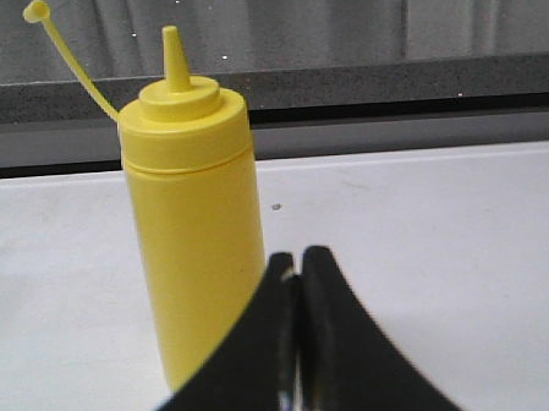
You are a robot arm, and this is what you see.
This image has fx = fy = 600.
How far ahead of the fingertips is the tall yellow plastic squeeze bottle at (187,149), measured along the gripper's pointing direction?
5.9 inches
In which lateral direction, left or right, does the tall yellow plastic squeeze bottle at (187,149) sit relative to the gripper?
Left
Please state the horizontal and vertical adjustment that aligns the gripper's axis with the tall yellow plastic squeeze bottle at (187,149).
Left: 2.1 inches, down: 1.2 inches
